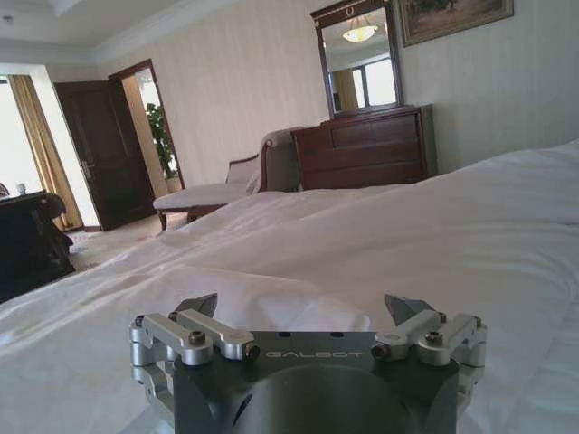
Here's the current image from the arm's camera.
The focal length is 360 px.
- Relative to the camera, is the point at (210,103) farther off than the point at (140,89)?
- no
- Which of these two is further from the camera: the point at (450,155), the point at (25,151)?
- I'd go with the point at (25,151).
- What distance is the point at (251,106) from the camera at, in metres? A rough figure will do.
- It's roughly 3.9 m from the lens.
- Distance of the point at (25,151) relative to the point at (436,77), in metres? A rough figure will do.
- About 5.0 m.
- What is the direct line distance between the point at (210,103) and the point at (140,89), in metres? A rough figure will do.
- About 1.7 m.
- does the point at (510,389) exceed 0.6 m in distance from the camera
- no
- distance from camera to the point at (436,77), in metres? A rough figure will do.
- It's 2.9 m away.
